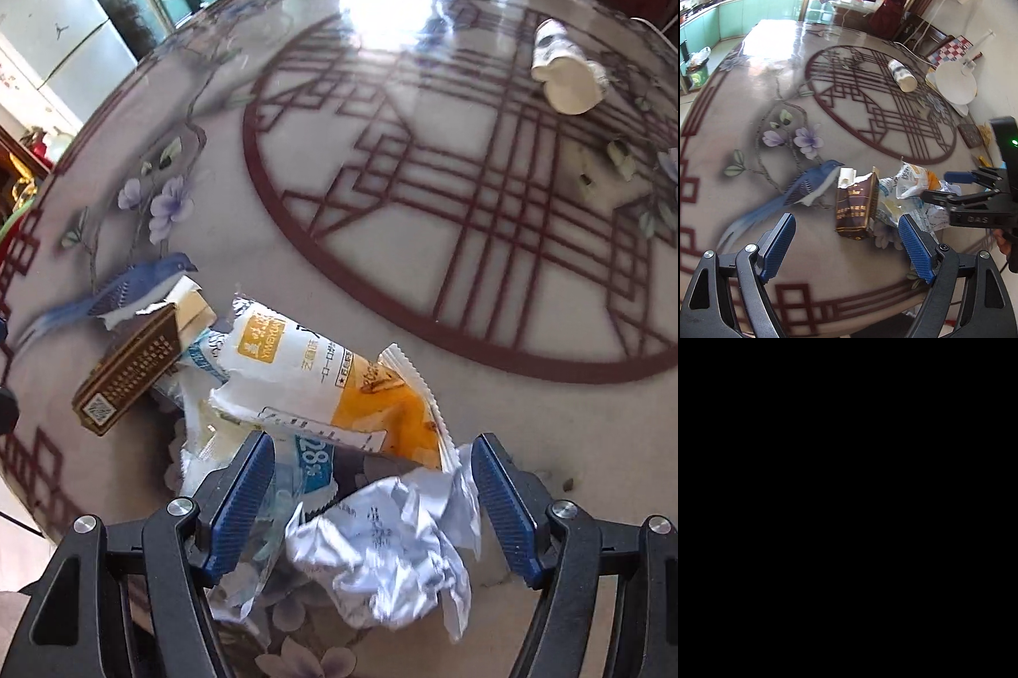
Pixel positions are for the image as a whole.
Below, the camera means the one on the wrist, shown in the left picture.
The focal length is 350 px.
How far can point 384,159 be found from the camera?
0.626 feet

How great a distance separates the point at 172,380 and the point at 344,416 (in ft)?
0.32

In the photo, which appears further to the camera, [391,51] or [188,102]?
[188,102]

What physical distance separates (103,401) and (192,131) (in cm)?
21.0

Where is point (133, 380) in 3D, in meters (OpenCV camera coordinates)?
(-0.097, 0.019, 0.146)

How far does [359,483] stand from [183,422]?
0.321ft

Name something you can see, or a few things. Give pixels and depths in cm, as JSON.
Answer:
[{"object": "overlapping orange wrapper", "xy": [345, 393], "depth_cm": 12.2}, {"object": "tabletop", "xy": [597, 427], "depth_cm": 14.0}]

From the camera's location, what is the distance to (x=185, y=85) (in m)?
0.25

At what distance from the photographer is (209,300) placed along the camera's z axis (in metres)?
0.19

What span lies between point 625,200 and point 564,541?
221 millimetres

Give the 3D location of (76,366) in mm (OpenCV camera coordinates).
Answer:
(-183, 18, 196)

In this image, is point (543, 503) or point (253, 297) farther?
point (253, 297)

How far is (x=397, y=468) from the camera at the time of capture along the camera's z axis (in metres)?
0.15

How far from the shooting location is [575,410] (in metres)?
0.14

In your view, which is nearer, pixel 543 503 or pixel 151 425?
pixel 543 503

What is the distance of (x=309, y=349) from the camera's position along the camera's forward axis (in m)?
0.12

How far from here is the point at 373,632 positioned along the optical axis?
134mm

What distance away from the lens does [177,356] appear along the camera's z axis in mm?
156
